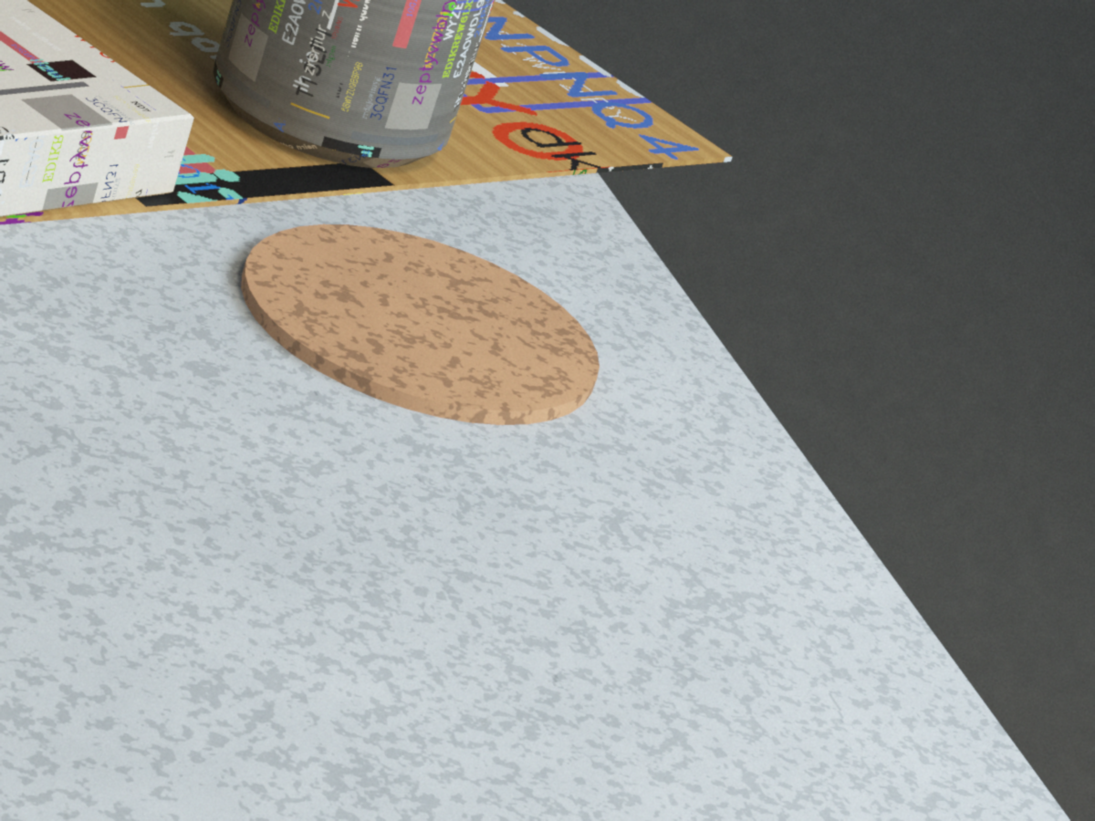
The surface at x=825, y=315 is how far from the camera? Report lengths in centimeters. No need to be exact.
332 centimetres
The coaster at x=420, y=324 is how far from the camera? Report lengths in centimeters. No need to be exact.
75 centimetres
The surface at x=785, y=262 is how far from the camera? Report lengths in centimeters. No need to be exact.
343 centimetres
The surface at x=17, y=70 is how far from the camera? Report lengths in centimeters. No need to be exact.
75 centimetres
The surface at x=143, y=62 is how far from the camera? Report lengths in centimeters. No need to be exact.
85 centimetres
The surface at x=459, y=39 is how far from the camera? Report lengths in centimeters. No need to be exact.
82 centimetres
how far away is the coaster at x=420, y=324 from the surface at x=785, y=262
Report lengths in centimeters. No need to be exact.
270 centimetres
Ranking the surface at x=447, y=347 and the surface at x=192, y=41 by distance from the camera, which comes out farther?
the surface at x=192, y=41
